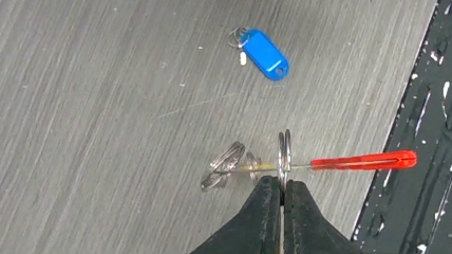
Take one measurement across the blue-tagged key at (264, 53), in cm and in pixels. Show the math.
Actual span: about 5.4 cm
Endpoints: (241, 29), (285, 76)
Span in the image = sqrt((285 - 241)^2 + (76 - 29)^2) = 64 px
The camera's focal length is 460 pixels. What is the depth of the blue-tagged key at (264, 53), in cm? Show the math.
Depth = focal length * actual span / span in the image = 460 * 5.4 / 64 = 38.8 cm
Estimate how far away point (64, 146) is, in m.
0.368
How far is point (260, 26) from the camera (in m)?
0.384
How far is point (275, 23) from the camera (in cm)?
38.5
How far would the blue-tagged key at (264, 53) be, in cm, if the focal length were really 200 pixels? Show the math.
Depth = focal length * actual span / span in the image = 200 * 5.4 / 64 = 16.9 cm
